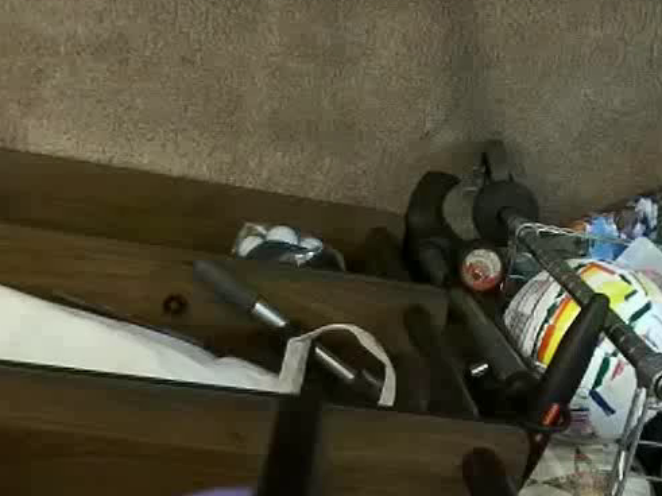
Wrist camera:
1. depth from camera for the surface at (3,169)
Approximately 1390 mm.
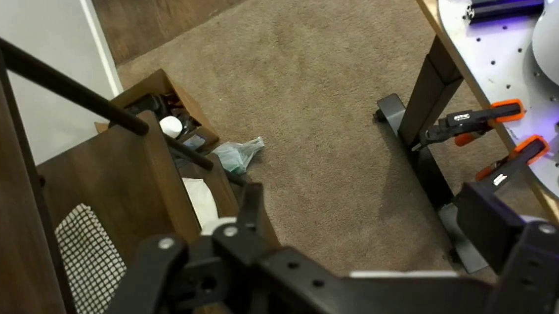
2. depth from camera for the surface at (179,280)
Approximately 104 mm.
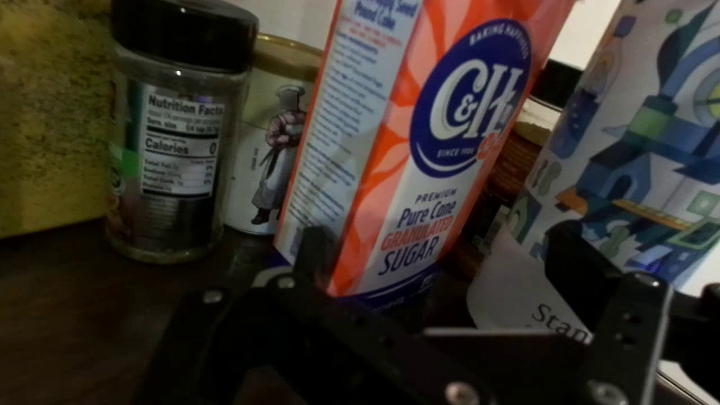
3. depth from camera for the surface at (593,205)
Approximately 156 mm.
